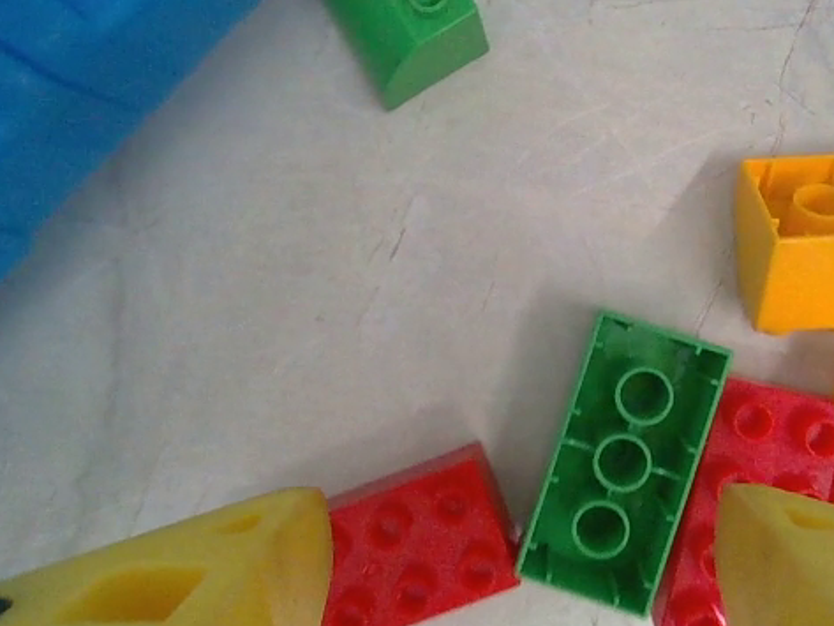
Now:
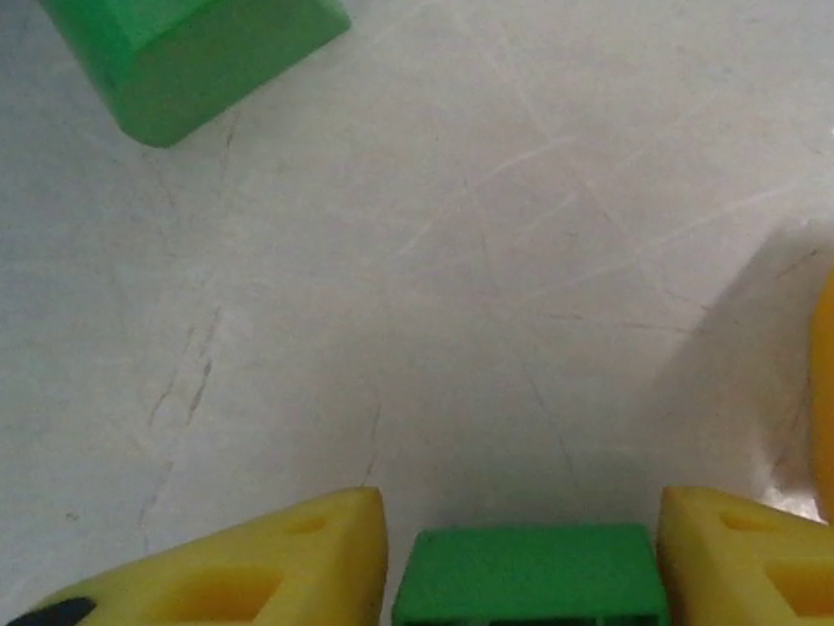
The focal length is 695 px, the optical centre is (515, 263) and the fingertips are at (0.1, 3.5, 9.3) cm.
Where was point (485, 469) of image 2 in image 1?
[556, 289]
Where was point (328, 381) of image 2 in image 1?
[470, 238]
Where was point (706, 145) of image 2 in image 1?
[674, 110]
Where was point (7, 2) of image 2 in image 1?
[310, 42]
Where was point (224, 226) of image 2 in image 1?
[417, 153]
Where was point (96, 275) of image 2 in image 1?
[344, 180]
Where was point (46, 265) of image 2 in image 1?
[317, 174]
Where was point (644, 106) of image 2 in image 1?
[641, 90]
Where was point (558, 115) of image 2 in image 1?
[596, 95]
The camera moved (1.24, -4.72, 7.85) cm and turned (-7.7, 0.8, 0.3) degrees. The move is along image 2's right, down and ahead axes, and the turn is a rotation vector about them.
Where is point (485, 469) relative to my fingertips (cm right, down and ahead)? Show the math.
Match in image 1: (556, 289)
Lens distortion: small
With the camera's turn undone = (556, 289) rotated by (7.7, -0.8, -0.3) degrees = (546, 195)
Disparity in y = 195 - 469 = -274 px
Pixels from centre = 195 - 263 = -68 px
Depth = (focal length * move down - pixels from centre * move ahead) / disparity = (695 * (-4.72) - (-68) * 7.85) / (-274) = (-3280.4 - (-533.8)) / (-274) = -2746.6 / (-274) = 10.0 cm
Right of the camera = (x - centre x) * depth / focal length = (485 - 515) * 10.0 / 695 = -0.4 cm
Down from the camera = (y - centre y) * depth / focal length = (469 - 263) * 10.0 / 695 = 3.0 cm
From the fingertips = (right, down, depth) - fingertips = (-0.4, 3.0, 10.0) - (0.1, 3.5, 9.3) = (-0.5, -0.5, 0.7) cm
Between the fingers? maybe
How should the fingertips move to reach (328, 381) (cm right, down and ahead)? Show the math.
Match in image 1: (470, 238)
Lens distortion: small
With the camera's turn undone = (470, 238) rotated by (7.7, -0.8, -0.3) degrees = (459, 144)
Disparity in y = 144 - 381 = -237 px
Pixels from centre = 144 - 263 = -119 px
Depth = (focal length * move down - pixels from centre * move ahead) / disparity = (695 * (-4.72) - (-119) * 7.85) / (-237) = (-3280.4 - (-934.15)) / (-237) = -2346.25 / (-237) = 9.9 cm
Right of the camera = (x - centre x) * depth / focal length = (328 - 515) * 9.9 / 695 = -2.7 cm
Down from the camera = (y - centre y) * depth / focal length = (381 - 263) * 9.9 / 695 = 1.7 cm
From the fingertips = (right, down, depth) - fingertips = (-2.7, 1.7, 9.9) - (0.1, 3.5, 9.3) = (-2.8, -1.8, 0.6) cm
Between the fingers? maybe
